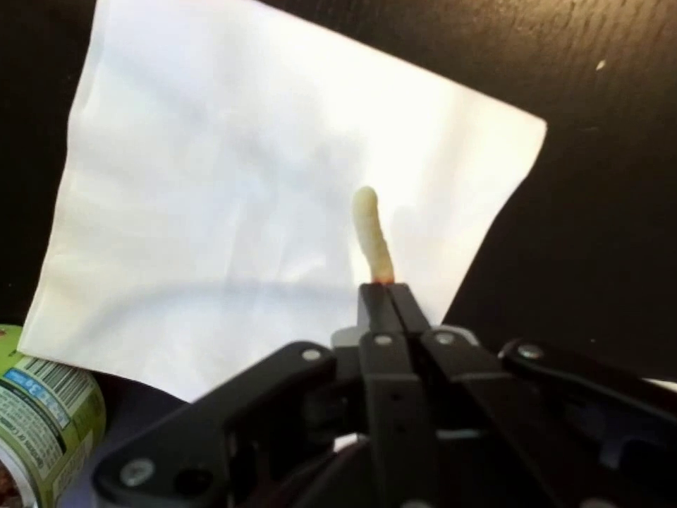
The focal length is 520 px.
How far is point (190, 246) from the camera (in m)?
0.215
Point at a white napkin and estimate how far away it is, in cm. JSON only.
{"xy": [243, 115], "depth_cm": 19.6}
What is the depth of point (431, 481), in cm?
7.4
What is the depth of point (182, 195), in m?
0.208
